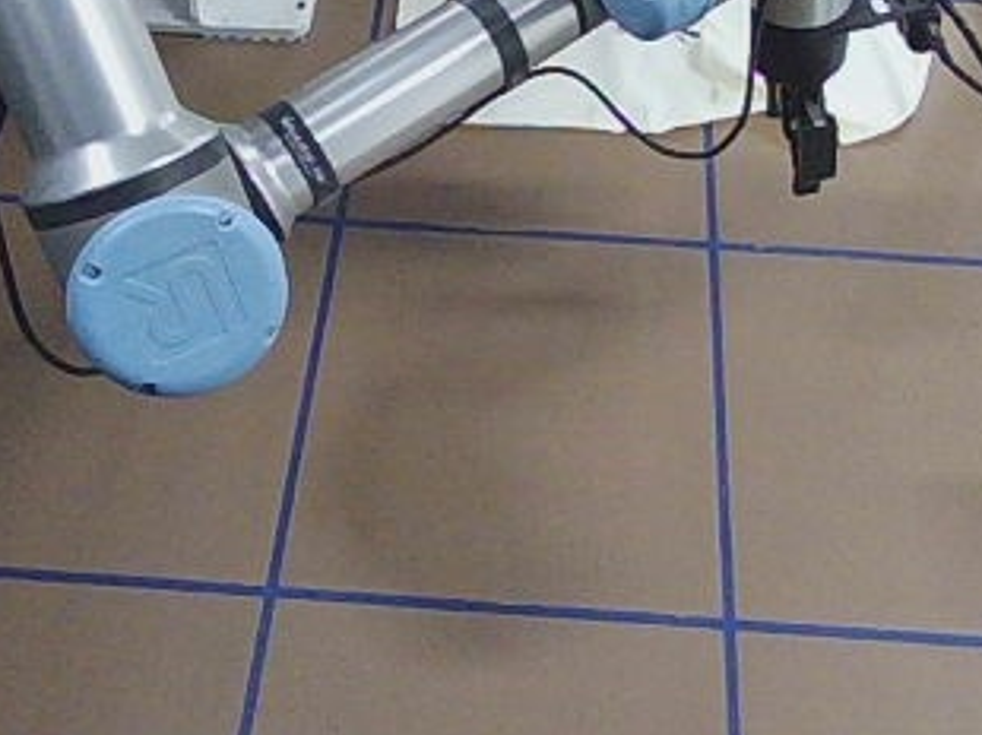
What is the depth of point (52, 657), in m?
0.987
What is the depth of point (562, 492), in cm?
107.2
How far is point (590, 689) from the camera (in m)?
0.975
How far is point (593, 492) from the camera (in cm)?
107.3
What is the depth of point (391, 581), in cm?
102.5
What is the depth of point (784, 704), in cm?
96.5
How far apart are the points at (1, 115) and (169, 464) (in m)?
0.517
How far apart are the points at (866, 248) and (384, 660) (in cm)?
64.6
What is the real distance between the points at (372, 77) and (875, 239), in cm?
65.9
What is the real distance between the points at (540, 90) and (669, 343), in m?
0.361
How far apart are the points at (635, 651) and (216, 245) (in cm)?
56.7
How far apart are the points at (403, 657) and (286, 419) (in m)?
0.255
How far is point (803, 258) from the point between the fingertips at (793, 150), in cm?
24.9
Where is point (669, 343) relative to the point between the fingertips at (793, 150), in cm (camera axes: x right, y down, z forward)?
-8.3, 17.7, 15.9
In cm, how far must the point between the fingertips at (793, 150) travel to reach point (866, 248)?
27.5
